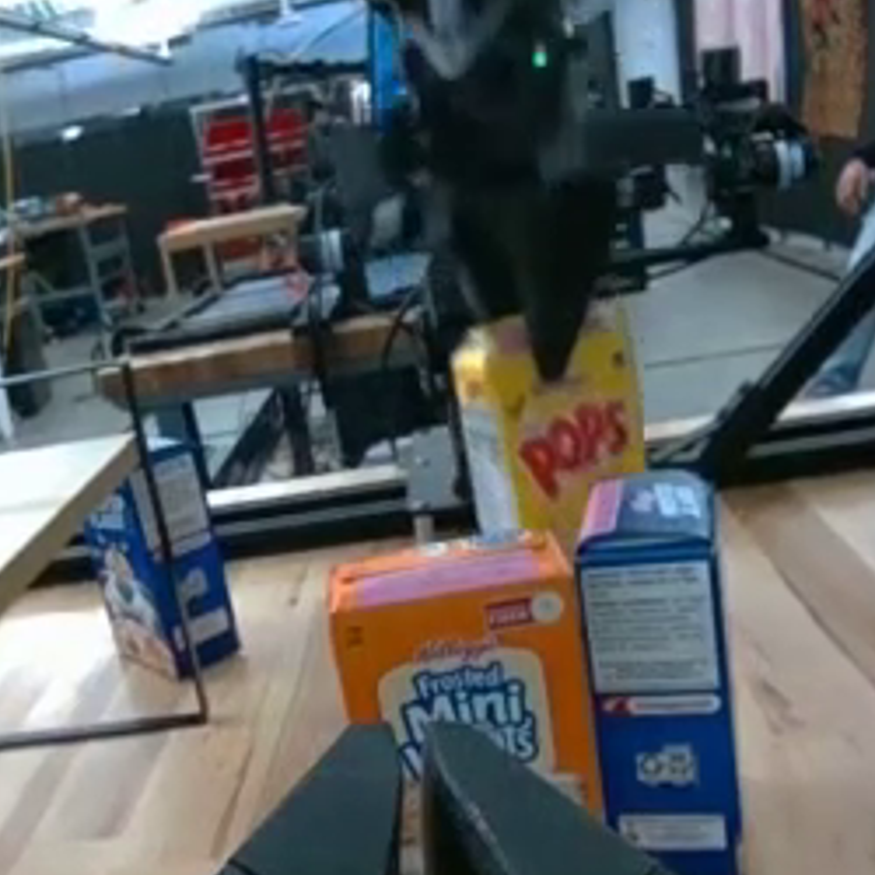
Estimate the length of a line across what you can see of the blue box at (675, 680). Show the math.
True span ≈ 4.0 cm
Endpoints: (591, 689), (727, 676)
Apparent span = √((727 − 591)² + (689 − 676)²) = 137 px
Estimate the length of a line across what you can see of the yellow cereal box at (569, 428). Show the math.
True span ≈ 7.9 cm
Endpoints: (467, 444), (640, 418)
Apparent span = √((640 − 467)² + (444 − 418)²) = 175 px
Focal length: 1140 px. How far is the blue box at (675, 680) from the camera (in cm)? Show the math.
Distance = focal length × true span ÷ apparent span = 1140 × 4.0 ÷ 137 = 33.3 cm
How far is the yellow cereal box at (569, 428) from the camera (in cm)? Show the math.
Distance = focal length × true span ÷ apparent span = 1140 × 7.9 ÷ 175 = 51.5 cm
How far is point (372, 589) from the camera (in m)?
0.341
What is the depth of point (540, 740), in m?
0.350
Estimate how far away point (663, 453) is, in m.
0.761
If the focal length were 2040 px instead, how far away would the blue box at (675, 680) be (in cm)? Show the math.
Distance = focal length × true span ÷ apparent span = 2040 × 4.0 ÷ 137 = 59.6 cm
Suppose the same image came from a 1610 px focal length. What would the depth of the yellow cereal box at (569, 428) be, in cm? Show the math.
Distance = focal length × true span ÷ apparent span = 1610 × 7.9 ÷ 175 = 72.7 cm
